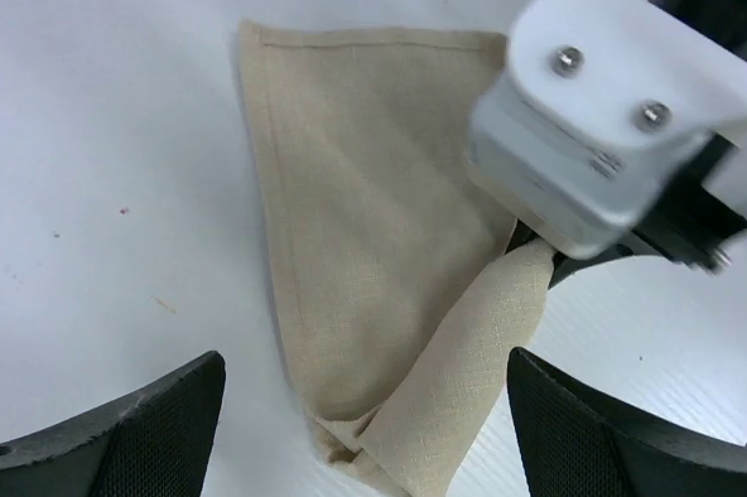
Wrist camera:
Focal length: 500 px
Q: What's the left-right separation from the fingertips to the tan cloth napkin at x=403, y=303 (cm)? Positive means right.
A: 2.0
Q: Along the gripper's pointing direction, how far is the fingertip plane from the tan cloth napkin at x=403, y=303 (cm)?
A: 7.7
